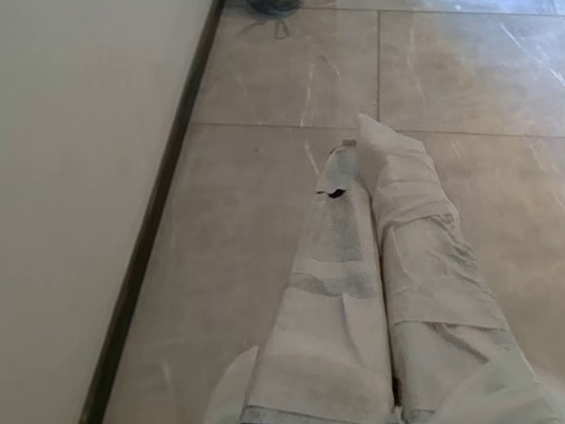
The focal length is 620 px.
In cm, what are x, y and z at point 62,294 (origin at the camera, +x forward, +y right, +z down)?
(70.9, -24.9, 9.2)

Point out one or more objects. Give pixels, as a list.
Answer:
- trash bag (511, 415)

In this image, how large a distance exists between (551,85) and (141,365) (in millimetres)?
936

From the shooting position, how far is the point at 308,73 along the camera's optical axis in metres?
1.26

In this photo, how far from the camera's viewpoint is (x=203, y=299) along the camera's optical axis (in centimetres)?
92.1

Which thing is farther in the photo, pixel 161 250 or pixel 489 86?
pixel 489 86

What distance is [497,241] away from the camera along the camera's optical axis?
960 millimetres

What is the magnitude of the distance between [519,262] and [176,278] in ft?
1.74

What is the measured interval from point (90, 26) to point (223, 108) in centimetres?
46.0

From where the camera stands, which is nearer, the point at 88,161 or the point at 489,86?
the point at 88,161

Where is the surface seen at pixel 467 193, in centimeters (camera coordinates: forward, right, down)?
(103.0, 31.5, -3.2)

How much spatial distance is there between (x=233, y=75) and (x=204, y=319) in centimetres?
57.0

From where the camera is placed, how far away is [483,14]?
4.492 feet

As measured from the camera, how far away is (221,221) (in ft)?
3.33

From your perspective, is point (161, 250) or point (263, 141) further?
point (263, 141)

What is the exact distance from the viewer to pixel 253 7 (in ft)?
4.67

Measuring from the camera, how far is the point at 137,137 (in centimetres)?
93.7

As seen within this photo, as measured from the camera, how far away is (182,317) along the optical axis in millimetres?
904
